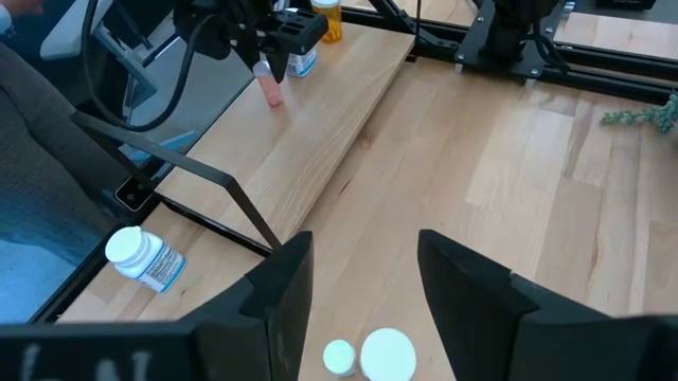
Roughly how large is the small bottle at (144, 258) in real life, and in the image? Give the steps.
Physical size ≈ 8.9 cm
Opposite edges: (110, 237), (177, 278)
Size in the image = √((177 − 110)² + (278 − 237)²) = 79 px
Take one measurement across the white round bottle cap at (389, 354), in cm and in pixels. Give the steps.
Physical size ≈ 4.3 cm
Opposite edges: (361, 354), (414, 354)
Size in the image = 414 − 361 = 53 px
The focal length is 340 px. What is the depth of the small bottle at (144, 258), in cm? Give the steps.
Distance from the camera = focal length × physical size ÷ size in the image = 340 × 8.9 ÷ 79 = 38.3 cm
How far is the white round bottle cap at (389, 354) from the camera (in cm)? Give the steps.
Distance from the camera = focal length × physical size ÷ size in the image = 340 × 4.3 ÷ 53 = 27.6 cm
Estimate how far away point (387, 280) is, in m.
0.380
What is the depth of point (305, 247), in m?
0.090
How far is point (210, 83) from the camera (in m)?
1.950
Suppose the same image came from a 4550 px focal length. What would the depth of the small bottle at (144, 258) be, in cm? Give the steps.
Distance from the camera = focal length × physical size ÷ size in the image = 4550 × 8.9 ÷ 79 = 512.6 cm
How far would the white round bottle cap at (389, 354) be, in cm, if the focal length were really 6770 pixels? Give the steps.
Distance from the camera = focal length × physical size ÷ size in the image = 6770 × 4.3 ÷ 53 = 549.3 cm
